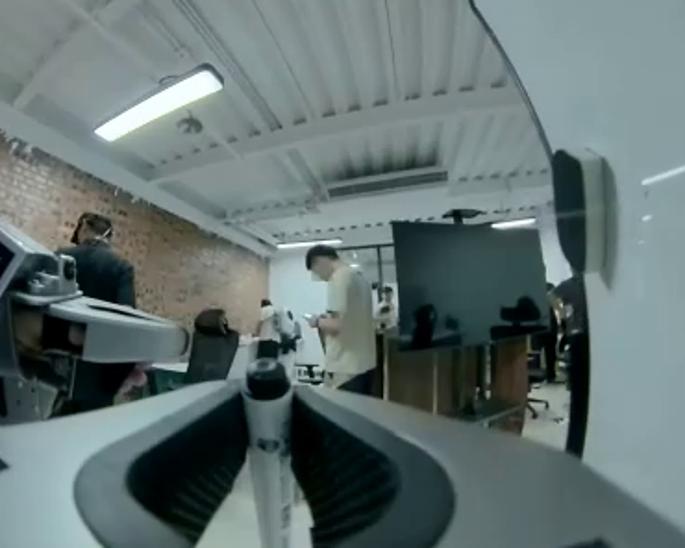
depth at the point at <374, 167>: 3.41 m
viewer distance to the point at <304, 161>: 3.12 m
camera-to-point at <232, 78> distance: 1.67 m
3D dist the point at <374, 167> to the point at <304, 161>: 0.90 m
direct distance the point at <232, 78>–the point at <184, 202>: 2.16 m
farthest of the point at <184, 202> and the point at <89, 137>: The point at <184, 202>
